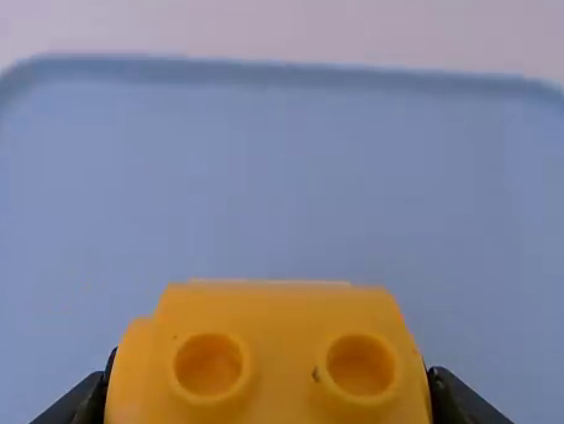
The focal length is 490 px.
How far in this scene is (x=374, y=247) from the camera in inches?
7.66

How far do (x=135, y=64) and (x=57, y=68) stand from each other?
3.3cm

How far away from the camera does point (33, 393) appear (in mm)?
161

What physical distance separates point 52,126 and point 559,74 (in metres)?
0.240

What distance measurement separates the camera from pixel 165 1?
0.774 feet

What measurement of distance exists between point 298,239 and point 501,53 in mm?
147

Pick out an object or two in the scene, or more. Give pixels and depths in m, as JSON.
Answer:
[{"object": "tray", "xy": [279, 178], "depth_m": 0.202}, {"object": "assembly", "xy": [282, 402], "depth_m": 0.067}]

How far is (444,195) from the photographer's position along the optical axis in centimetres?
20.7

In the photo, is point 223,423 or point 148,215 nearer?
point 223,423

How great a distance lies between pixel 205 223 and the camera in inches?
7.53

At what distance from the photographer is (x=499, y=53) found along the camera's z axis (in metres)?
0.245

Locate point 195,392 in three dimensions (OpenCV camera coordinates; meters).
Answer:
(-0.012, 0.025, 0.068)

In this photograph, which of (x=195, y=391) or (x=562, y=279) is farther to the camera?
(x=562, y=279)

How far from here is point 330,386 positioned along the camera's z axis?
66mm

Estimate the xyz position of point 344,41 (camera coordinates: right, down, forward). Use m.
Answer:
(0.031, -0.083, 0.238)

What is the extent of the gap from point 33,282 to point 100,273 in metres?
0.024

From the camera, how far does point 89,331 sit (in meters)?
0.171

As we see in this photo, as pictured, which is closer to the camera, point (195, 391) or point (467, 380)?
point (195, 391)
